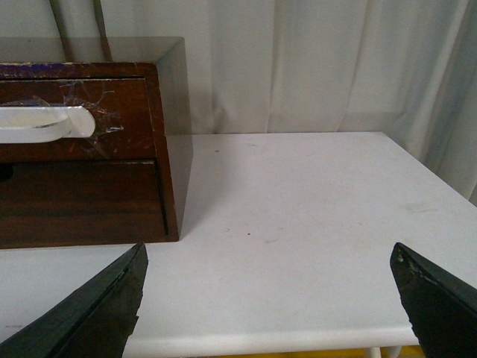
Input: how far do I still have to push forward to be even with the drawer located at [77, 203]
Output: 19.6 centimetres
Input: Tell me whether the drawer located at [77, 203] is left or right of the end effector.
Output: left
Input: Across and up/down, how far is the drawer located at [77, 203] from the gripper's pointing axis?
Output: 18.8 centimetres left / 11.4 centimetres down
